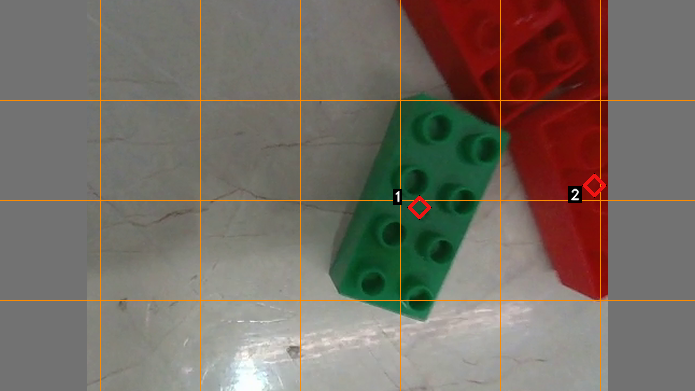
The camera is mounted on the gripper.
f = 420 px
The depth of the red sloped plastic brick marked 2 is 12.9 cm.
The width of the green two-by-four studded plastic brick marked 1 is 3.4 cm.
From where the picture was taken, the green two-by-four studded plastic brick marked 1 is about 12.7 cm away.
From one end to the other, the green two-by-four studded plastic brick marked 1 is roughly 6.3 cm.
